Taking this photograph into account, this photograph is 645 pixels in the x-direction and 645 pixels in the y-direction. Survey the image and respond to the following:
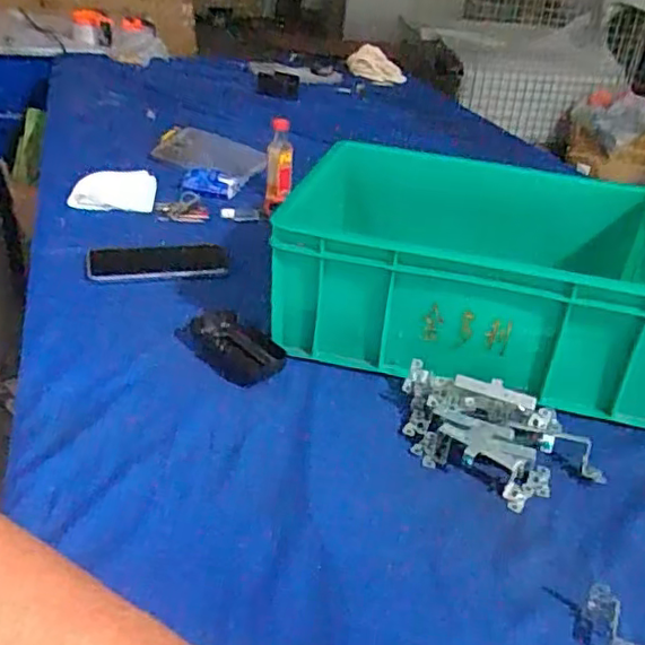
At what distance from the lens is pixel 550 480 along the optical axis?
547 millimetres

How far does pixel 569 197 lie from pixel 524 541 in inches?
18.77

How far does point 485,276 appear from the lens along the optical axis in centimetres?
58.8

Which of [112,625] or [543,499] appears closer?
[112,625]

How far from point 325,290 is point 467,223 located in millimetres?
316

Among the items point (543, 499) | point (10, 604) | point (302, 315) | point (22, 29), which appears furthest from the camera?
point (22, 29)

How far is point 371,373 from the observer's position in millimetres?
662

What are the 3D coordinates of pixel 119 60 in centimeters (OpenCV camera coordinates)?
(-51.0, -66.1, 172.1)

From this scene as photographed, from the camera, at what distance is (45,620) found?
326 millimetres

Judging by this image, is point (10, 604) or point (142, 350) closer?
point (10, 604)

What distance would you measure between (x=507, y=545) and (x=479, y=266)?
23.5 cm

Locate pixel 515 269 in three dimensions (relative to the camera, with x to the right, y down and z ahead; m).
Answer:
(0.169, -0.046, 0.575)

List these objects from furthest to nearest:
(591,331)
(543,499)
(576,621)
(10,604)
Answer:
(591,331)
(543,499)
(576,621)
(10,604)

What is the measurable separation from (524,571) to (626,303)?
9.73 inches

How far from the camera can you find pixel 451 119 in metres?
1.837

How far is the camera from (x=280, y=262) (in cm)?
62.7

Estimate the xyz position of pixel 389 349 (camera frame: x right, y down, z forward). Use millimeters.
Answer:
(66, 27, 655)

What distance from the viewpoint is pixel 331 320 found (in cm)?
65.2

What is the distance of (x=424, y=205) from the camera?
86.6 cm

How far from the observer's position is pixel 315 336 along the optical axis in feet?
2.174

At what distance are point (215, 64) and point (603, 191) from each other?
1.213 metres

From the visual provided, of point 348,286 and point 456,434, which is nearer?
point 456,434

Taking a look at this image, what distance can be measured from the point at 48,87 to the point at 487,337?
1257 millimetres
